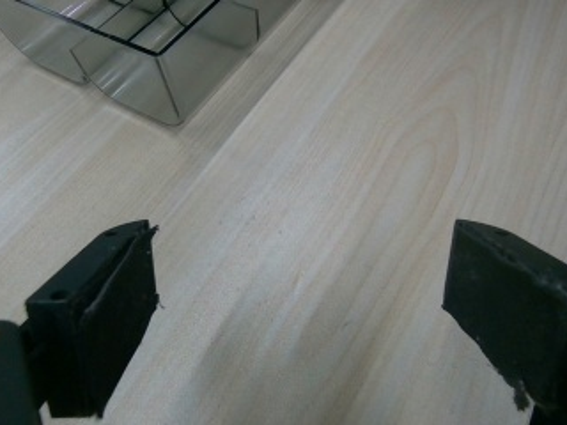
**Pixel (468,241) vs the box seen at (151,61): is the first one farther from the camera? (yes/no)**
No

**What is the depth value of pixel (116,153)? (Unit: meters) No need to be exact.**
0.17 m from the camera.

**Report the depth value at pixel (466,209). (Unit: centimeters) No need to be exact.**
It's 15 cm away.

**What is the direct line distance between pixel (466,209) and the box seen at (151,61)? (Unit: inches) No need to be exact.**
Looks like 5 in.

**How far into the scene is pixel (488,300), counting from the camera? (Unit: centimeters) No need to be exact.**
Around 8 cm.

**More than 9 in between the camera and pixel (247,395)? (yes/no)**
No

